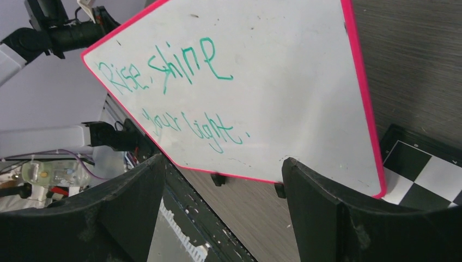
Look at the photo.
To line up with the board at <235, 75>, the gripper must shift right.
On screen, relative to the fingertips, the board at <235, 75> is higher.
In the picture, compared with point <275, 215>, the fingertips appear higher.
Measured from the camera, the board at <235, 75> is 250 millimeters away.
